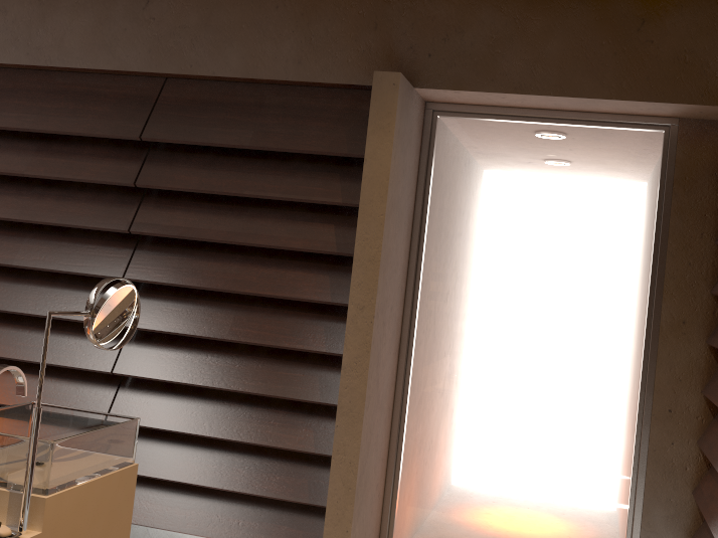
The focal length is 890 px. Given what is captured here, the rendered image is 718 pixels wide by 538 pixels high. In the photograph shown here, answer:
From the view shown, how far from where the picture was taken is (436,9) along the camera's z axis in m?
3.40

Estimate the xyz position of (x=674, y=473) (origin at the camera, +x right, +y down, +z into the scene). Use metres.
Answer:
(1.20, 0.77, 3.37)

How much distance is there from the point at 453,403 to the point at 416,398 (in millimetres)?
150

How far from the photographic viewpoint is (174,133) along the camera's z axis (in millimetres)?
3595

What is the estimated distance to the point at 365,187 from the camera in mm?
3194

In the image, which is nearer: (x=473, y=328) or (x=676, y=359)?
(x=676, y=359)

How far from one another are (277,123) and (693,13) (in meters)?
1.62

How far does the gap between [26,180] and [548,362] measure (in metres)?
2.32

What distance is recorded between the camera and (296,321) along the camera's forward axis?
3.48 metres

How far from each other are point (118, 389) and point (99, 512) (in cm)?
141

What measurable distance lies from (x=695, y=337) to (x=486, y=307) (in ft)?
2.66

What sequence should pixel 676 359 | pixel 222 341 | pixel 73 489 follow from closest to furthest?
pixel 73 489, pixel 676 359, pixel 222 341

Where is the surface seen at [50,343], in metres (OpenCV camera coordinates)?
(-1.26, 0.30, 3.73)

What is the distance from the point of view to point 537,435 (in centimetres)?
353

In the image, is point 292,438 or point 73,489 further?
point 292,438

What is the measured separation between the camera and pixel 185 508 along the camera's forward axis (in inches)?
140

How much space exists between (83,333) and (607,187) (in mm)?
2210

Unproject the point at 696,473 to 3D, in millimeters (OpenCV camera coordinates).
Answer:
(1275, 771, 3352)

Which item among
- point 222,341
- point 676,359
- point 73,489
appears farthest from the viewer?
point 222,341

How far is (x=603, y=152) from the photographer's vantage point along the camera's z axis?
3.50 meters

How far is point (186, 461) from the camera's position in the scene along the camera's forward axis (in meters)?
3.57

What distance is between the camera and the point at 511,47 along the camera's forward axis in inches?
131

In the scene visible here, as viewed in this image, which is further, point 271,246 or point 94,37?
point 94,37
